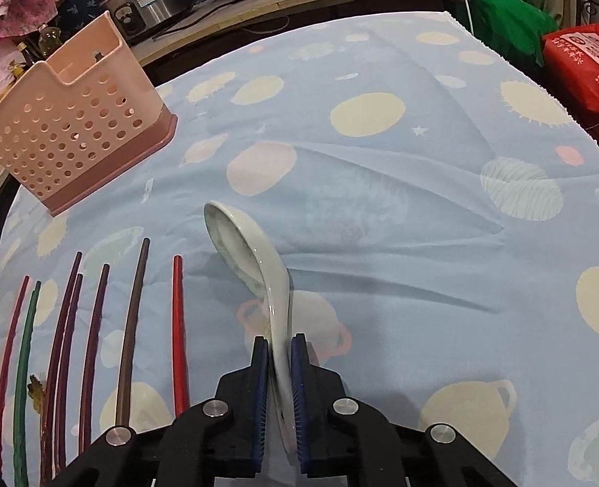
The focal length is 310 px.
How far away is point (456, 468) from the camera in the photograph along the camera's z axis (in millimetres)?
47

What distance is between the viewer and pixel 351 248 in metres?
0.14

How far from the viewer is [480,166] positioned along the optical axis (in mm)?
148

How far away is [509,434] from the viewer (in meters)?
0.08

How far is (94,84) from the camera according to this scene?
200 millimetres

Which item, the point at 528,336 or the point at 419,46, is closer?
the point at 528,336

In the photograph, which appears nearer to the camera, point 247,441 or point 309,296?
point 247,441

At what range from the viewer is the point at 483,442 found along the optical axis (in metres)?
0.08

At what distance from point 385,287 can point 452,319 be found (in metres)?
0.03

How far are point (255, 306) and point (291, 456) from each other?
0.07 metres

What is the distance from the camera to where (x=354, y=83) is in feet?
0.75

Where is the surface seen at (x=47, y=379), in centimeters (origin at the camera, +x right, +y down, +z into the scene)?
(-17.2, 8.9, 14.8)

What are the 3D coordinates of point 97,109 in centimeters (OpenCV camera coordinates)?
(-17.4, -12.3, 21.8)

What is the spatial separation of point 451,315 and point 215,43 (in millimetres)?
665

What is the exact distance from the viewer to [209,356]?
0.13 metres

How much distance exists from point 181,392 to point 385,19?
17.74 inches

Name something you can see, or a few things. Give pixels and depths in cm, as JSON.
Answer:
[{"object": "white ceramic spoon", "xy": [238, 238], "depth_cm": 14.8}]

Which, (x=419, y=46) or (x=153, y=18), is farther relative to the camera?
(x=153, y=18)
